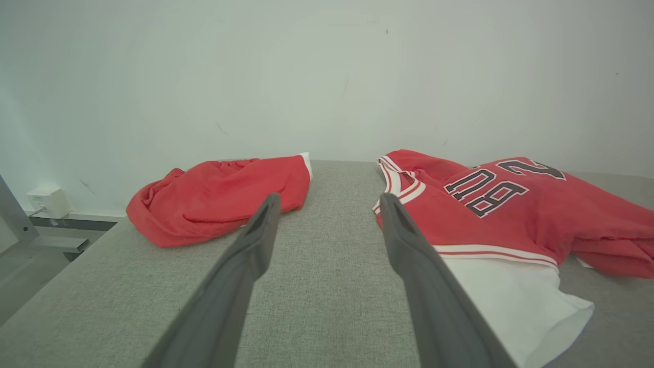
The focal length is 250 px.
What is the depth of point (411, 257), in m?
0.077
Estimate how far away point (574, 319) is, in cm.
19.3
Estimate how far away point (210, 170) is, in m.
0.349
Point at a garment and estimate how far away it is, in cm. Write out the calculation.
Location: (194, 206)
Opposite edges: (129, 218), (311, 177)
Apparent size = sqrt((311 - 129)^2 + (218 - 177)^2) = 187 px
Actual size ≈ 22.6 cm
Distance from the camera = focal length * actual size / apparent size = 250 * 22.6 / 187 = 30.2 cm
